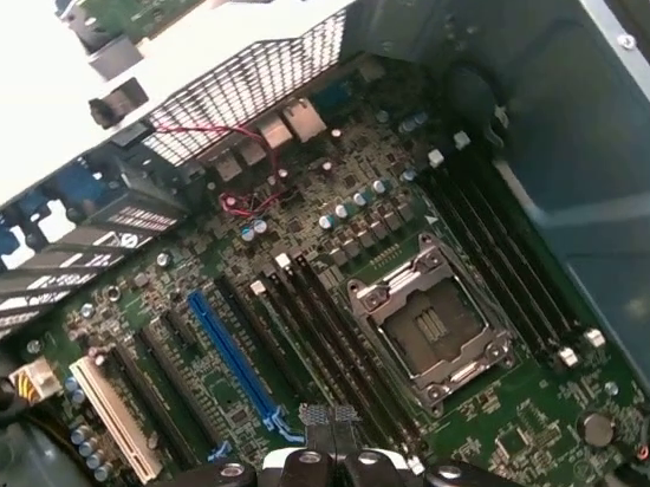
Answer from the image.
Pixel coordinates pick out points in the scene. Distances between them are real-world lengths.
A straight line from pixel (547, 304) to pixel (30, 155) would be 29.5 cm long.
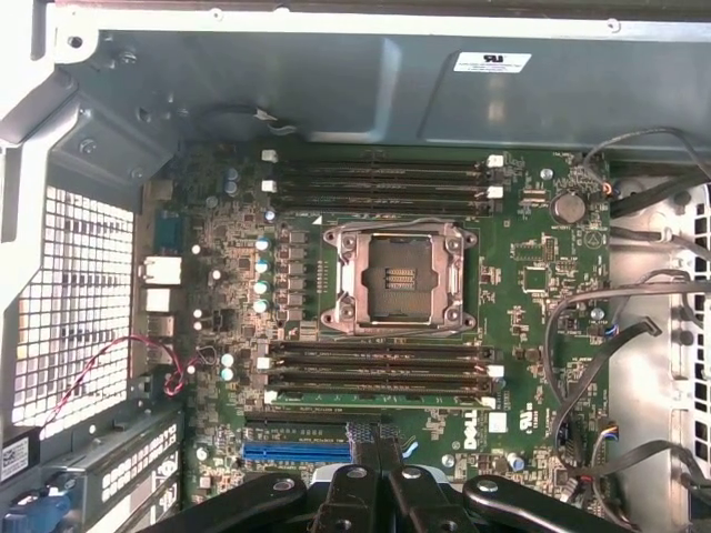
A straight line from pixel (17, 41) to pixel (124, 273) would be 13.3 cm long.
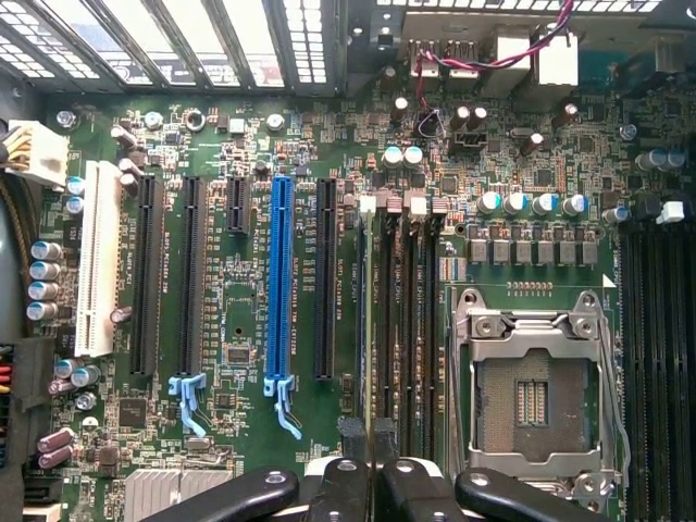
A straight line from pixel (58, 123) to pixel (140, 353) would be 12.0 cm long.
